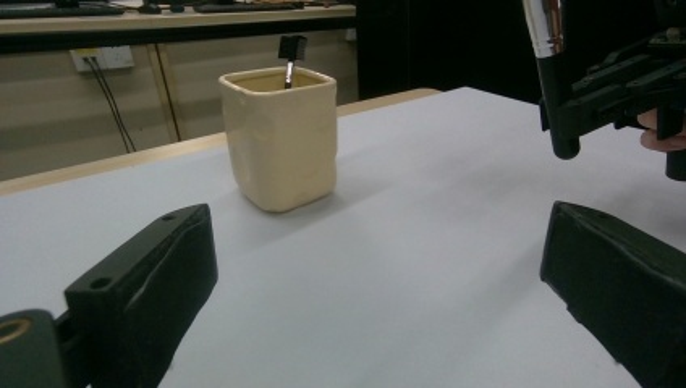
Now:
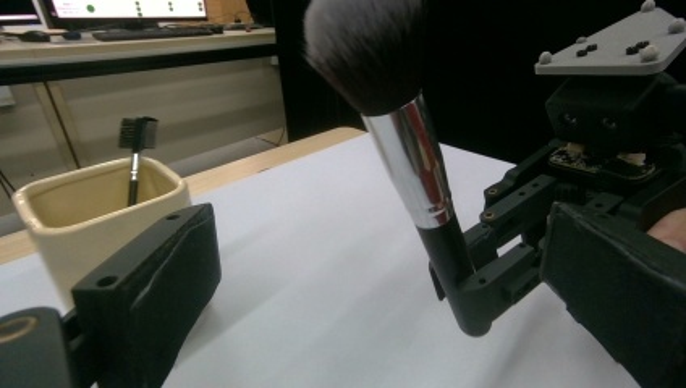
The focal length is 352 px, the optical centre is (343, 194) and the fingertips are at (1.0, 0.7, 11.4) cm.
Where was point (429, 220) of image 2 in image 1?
[546, 50]
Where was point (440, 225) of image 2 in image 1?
[552, 55]
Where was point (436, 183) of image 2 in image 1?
[553, 22]
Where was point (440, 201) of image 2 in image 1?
[555, 37]
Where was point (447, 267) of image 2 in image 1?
[553, 96]
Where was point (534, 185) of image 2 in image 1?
[631, 60]
